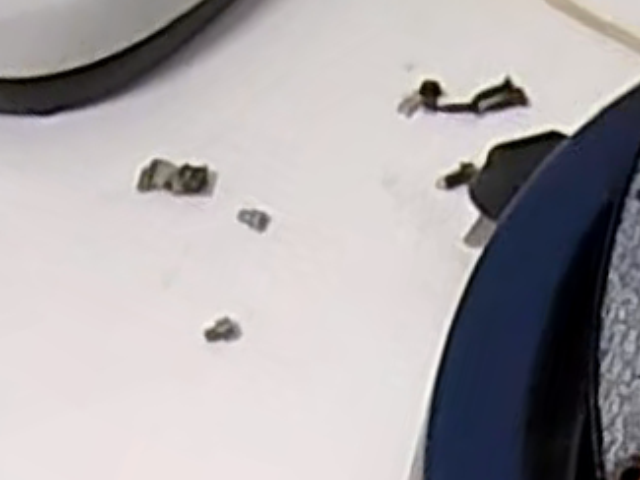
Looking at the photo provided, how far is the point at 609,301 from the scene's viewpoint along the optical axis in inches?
10.84

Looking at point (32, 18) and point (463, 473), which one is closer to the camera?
point (463, 473)

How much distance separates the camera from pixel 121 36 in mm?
382

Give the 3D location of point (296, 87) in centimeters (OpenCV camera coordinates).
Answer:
(-0.8, -4.9, 41.3)

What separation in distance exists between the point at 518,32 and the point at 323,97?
7.4cm

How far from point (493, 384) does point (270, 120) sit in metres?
0.175

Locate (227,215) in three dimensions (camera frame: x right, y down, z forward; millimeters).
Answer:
(-27, -7, 378)

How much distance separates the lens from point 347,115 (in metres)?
0.406

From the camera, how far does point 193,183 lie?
1.255ft

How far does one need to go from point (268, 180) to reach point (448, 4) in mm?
102

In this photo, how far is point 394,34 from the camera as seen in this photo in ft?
1.416

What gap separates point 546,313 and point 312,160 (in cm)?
14.9

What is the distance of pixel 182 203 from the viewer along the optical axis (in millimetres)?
380

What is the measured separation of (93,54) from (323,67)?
80mm

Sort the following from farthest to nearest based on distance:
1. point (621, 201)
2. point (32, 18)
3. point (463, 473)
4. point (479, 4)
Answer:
point (479, 4) → point (32, 18) → point (621, 201) → point (463, 473)

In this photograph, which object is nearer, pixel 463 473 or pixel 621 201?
pixel 463 473

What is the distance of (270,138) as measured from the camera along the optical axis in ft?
1.310

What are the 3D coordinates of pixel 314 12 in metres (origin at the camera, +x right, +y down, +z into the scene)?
(-0.002, -0.077, 0.433)

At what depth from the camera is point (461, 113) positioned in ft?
1.349

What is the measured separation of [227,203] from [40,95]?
0.217 ft

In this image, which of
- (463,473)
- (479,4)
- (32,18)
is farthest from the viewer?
(479,4)

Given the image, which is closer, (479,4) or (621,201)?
(621,201)

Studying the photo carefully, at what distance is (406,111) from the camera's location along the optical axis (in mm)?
409
